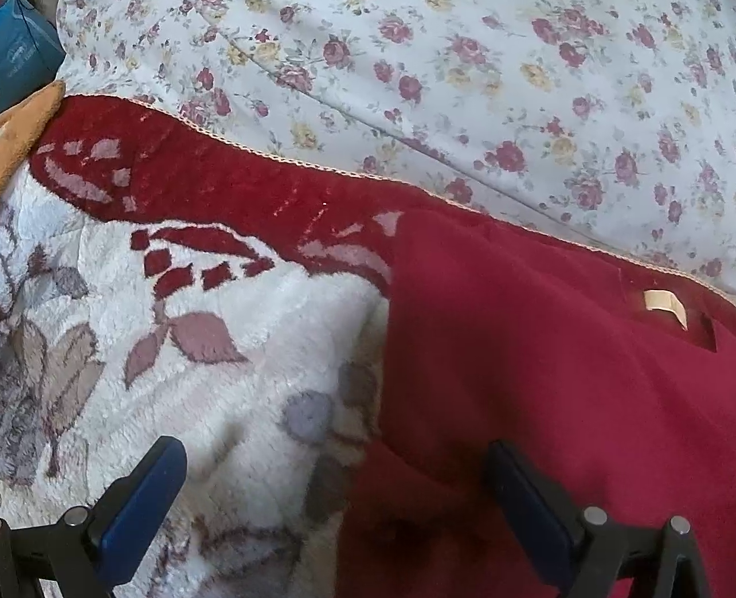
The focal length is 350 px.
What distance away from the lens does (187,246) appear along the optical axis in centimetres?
22.8

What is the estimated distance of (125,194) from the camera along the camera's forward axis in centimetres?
21.8

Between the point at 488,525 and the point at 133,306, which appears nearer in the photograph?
the point at 488,525

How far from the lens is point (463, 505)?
0.316 ft

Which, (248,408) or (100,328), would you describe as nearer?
(248,408)

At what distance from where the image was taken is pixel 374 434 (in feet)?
0.44

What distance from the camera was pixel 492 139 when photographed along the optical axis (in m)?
0.25

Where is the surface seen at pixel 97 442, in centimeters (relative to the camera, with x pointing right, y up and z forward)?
(-13.4, -6.8, 12.6)

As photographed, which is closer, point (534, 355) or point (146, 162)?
point (534, 355)

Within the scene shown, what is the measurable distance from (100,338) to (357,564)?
197 millimetres

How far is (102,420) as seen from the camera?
13.5 centimetres

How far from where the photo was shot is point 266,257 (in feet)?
0.72

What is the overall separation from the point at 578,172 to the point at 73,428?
393 millimetres

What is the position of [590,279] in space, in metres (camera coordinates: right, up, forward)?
(0.147, 0.016, 0.199)

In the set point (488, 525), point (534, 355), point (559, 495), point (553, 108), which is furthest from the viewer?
point (553, 108)

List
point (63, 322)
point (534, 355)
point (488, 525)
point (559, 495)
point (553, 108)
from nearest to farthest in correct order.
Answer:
point (559, 495) → point (488, 525) → point (534, 355) → point (63, 322) → point (553, 108)

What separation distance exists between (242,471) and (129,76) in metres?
0.43

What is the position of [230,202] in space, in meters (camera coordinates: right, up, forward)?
(-0.106, 0.078, 0.255)

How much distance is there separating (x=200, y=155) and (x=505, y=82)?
261 mm

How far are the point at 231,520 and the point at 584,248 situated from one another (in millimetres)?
318

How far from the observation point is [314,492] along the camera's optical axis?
0.12 metres

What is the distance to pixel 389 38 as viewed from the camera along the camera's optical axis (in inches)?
9.32

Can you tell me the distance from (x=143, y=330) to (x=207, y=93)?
24.1 centimetres
